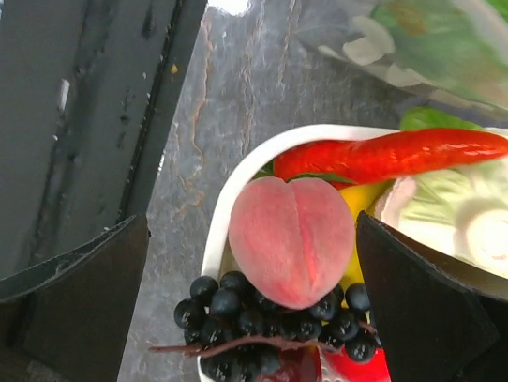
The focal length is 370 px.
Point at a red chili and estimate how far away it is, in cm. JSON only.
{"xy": [402, 154], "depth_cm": 20.2}
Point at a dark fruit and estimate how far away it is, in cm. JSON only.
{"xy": [189, 314], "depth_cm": 21.1}
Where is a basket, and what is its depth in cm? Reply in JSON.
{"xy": [218, 262], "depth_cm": 23.8}
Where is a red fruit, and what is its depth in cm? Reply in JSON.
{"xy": [298, 379], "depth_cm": 24.4}
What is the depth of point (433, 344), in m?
0.086
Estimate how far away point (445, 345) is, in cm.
8.0
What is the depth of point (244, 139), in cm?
31.1
